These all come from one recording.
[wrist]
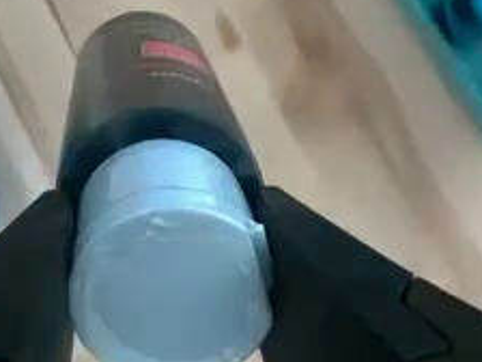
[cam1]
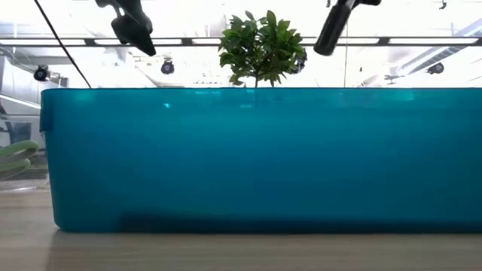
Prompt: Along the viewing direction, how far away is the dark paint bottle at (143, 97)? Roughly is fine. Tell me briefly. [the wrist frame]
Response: It's 11 cm away.

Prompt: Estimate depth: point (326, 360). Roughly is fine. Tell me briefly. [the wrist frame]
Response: 8 cm, roughly.

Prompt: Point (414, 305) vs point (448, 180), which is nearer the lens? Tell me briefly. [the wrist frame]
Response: That's point (414, 305).

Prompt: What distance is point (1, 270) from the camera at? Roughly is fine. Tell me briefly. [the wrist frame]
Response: Depth: 7 cm.

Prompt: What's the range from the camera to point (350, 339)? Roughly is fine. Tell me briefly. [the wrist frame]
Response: Estimated at 8 cm.

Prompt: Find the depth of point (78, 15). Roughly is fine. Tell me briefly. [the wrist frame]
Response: I'd say 38 cm.

